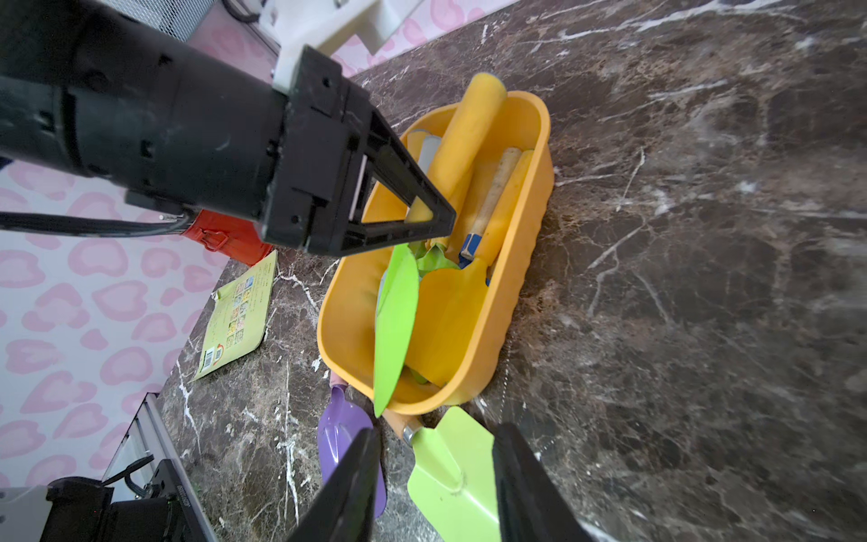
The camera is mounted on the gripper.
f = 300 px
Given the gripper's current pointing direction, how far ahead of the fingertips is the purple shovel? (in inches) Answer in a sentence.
The fingertips would draw level with the purple shovel after a forward move of 5 inches.
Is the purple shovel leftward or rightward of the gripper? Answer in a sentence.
In the photo, the purple shovel is found to the left of the gripper.
